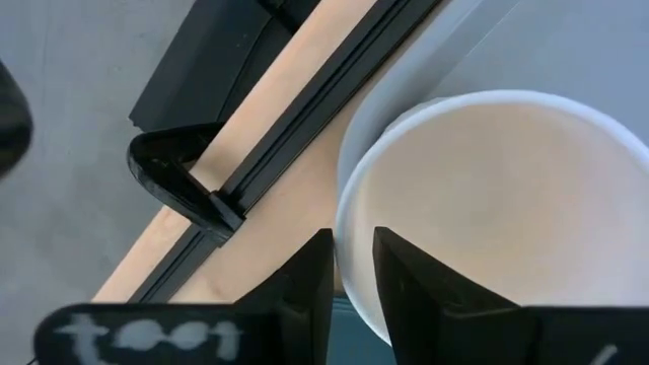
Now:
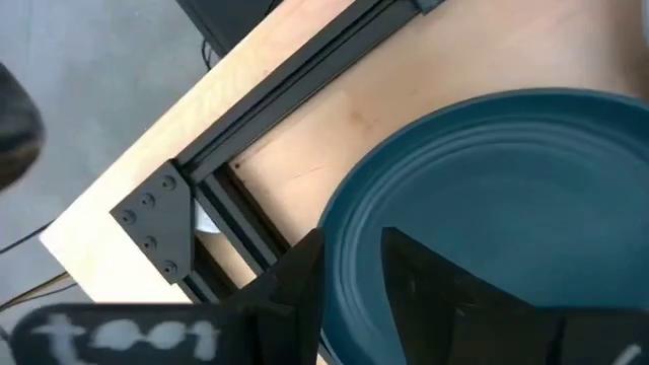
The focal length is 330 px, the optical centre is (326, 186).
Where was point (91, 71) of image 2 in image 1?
[98, 174]
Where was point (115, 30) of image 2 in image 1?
[112, 137]
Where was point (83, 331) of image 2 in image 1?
on the gripper
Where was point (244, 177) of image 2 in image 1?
hidden
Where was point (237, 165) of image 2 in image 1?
hidden
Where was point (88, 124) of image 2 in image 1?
[101, 220]
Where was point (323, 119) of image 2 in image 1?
[196, 295]
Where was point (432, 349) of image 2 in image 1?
on the gripper
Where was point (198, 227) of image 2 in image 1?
out of view
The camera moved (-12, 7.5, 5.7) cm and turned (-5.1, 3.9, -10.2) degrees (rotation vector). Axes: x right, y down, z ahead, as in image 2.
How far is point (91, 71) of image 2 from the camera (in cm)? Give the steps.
Same point in image 1: (98, 174)
Lens distortion: small
Corrected for the turn = (98, 174) rotated by (5.1, -3.9, 10.2) degrees = (69, 98)
Disparity in y = 98 − 71 = 27 px
Pixels from centre = 98 − 186 = -88 px
Depth = (focal length × move down − pixels from centre × move ahead) / disparity = (330 × 7.5 − (-88) × 5.7) / 27 = (2475 − (-501.6)) / 27 = 2976.6 / 27 = 110.2 cm
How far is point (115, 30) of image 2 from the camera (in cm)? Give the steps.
Same point in image 1: (112, 137)
Lens distortion: small
Corrected for the turn = (112, 137) rotated by (5.1, -3.9, 10.2) degrees = (89, 61)
Disparity in y = 61 − 30 = 31 px
Pixels from centre = 61 − 186 = -125 px
Depth = (focal length × move down − pixels from centre × move ahead) / disparity = (330 × 7.5 − (-125) × 5.7) / 31 = (2475 − (-712.5)) / 31 = 3187.5 / 31 = 102.8 cm
